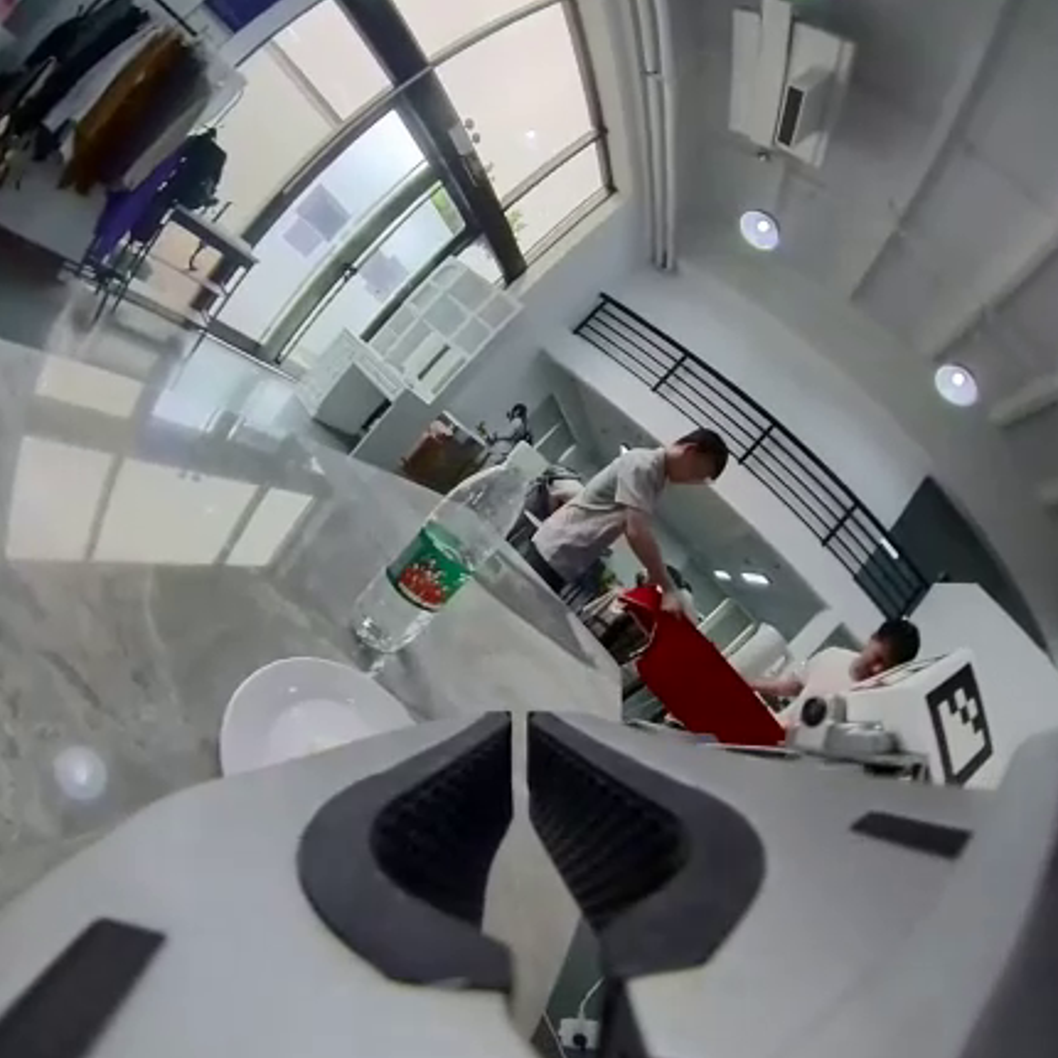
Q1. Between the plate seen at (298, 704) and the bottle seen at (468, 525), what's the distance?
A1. 18.7 cm.

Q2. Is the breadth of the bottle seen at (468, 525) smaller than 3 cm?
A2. No.

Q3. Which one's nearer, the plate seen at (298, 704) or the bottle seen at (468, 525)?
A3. The plate.

